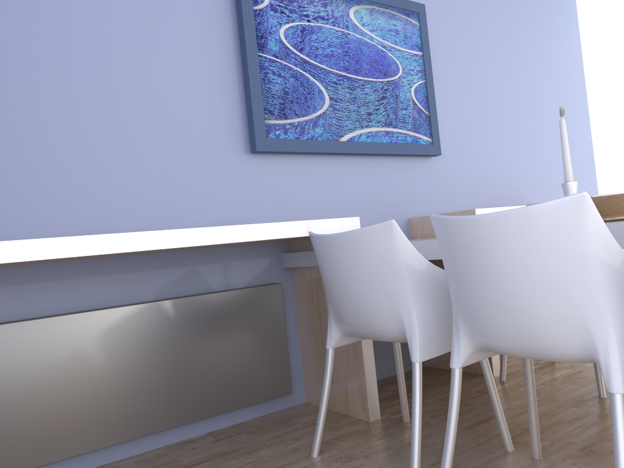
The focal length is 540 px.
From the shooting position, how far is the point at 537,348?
4.17 ft

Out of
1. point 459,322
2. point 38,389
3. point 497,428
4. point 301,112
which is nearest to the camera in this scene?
point 459,322

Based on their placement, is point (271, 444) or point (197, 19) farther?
point (197, 19)

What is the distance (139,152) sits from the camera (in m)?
2.21

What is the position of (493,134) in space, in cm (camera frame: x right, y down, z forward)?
(121, -66, 361)

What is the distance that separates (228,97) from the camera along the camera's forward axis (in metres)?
2.47

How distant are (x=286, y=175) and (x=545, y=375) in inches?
62.5

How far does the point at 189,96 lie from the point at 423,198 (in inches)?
58.5

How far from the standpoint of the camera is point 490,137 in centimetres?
358

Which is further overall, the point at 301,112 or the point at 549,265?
the point at 301,112

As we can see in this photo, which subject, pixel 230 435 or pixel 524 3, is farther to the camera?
pixel 524 3

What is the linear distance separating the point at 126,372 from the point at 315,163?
133 centimetres

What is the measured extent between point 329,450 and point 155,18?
1.88m

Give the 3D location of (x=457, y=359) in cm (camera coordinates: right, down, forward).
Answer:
(40, 34, 147)

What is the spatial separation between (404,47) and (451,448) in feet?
7.57

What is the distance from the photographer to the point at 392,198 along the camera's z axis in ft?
9.90

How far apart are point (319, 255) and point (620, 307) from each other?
3.12ft

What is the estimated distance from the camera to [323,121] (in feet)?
8.83

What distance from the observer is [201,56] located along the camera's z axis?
7.90 ft

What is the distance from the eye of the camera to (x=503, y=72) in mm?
3725

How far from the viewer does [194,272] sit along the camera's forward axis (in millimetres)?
2305

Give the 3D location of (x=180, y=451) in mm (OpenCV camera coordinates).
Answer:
(-508, 842, 2089)

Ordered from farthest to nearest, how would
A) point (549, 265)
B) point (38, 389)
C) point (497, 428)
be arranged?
point (497, 428) → point (38, 389) → point (549, 265)
